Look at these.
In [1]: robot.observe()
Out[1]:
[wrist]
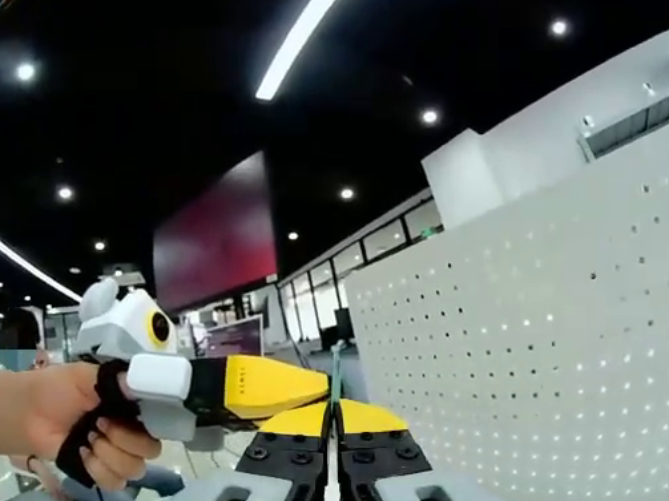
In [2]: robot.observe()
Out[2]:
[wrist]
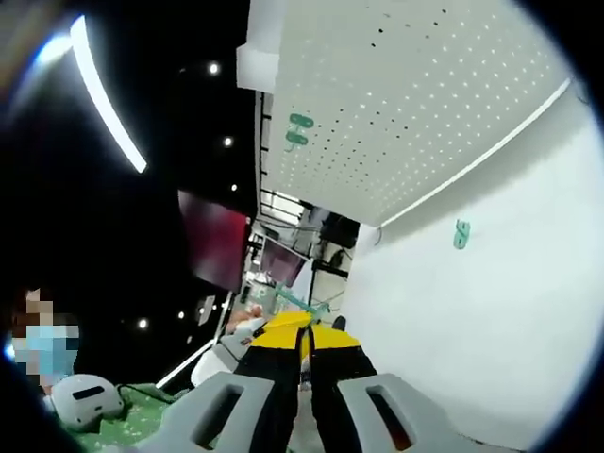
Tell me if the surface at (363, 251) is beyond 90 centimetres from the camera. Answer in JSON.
{"estimate": false}

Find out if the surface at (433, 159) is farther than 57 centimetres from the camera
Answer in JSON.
{"estimate": false}

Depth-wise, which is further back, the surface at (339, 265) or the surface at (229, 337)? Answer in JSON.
{"estimate": "surface at (339, 265)"}

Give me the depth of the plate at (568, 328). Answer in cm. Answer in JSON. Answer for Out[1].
{"estimate_cm": 17.7}

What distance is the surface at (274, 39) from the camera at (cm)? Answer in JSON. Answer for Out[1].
{"estimate_cm": 167.6}

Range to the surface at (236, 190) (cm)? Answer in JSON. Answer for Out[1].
{"estimate_cm": 71.9}

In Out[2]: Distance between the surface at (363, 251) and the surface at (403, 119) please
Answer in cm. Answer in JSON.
{"estimate_cm": 48.4}

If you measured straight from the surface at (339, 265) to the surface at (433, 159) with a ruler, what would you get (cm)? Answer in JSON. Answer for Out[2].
{"estimate_cm": 307.3}

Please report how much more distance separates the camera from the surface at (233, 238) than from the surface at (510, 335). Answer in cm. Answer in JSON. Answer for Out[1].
{"estimate_cm": 46.8}

